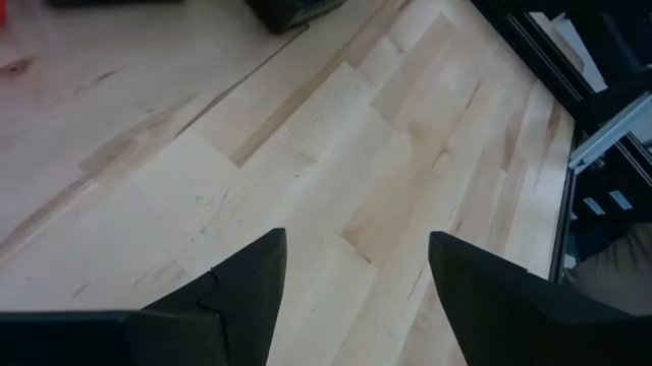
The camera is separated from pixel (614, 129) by 0.452 m.
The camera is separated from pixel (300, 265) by 0.228 m.
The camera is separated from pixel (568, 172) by 0.455 m.
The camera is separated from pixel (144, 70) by 0.217 m.
